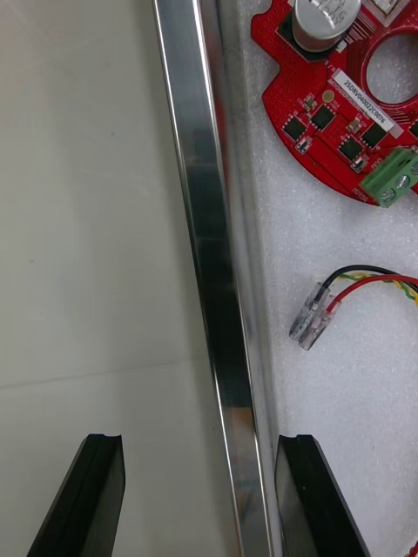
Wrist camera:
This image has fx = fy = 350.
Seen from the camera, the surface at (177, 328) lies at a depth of 136 millimetres.
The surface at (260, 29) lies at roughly 100 millimetres from the camera.
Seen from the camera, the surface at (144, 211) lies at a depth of 124 millimetres.
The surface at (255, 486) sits 117 millimetres from the camera.
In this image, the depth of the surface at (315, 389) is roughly 134 millimetres.
